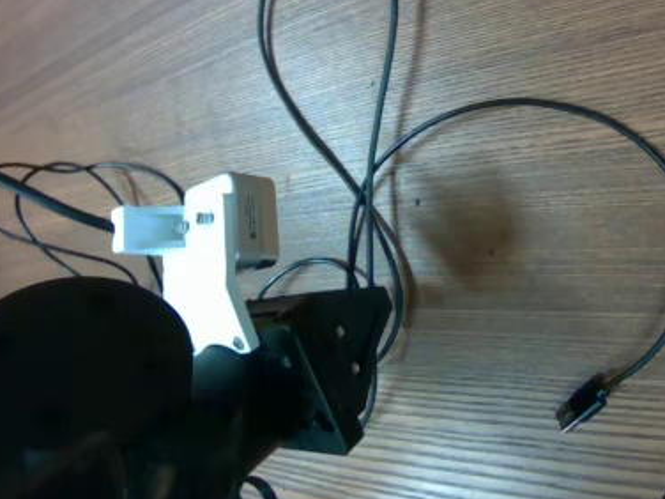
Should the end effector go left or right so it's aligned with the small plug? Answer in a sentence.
Pretty sure it's right.
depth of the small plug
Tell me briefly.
About 30.5 centimetres from the camera.
